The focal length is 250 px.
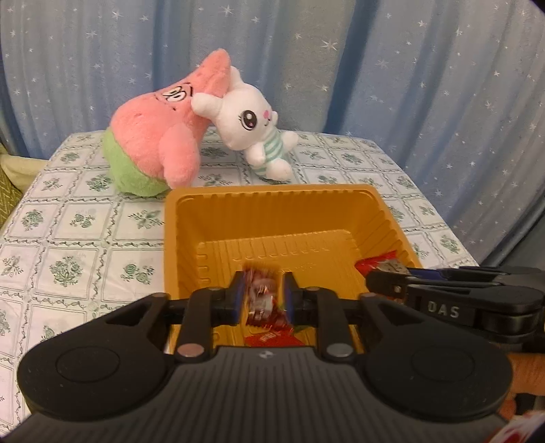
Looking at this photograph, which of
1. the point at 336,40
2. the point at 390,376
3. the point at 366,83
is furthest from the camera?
the point at 366,83

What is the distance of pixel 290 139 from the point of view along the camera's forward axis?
431 mm

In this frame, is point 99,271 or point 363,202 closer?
point 99,271

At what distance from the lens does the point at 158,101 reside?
301 mm

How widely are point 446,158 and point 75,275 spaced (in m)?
0.977

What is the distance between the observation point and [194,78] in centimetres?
32.2

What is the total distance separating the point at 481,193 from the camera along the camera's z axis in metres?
0.821

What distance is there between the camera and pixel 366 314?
81 millimetres

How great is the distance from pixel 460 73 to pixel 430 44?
12.7 cm

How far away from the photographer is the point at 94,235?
281 mm

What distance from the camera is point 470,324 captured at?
0.307 feet

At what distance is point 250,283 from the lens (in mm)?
144

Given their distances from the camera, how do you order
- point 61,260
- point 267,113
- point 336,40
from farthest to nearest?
point 336,40 → point 267,113 → point 61,260

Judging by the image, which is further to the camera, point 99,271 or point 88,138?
point 88,138

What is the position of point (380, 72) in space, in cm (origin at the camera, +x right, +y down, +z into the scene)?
(30.2, -37.8, 54.3)

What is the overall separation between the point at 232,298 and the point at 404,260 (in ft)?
0.809

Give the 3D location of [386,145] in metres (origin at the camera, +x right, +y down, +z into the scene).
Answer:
(0.374, -0.220, 0.708)

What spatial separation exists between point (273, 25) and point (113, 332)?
66.4 cm

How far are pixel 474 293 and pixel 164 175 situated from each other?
306mm

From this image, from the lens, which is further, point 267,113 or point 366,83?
point 366,83

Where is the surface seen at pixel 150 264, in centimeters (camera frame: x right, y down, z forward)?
(-13.5, 5.7, 27.2)

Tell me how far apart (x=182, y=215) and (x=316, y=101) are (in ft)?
1.436

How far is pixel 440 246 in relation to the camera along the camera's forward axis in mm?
376
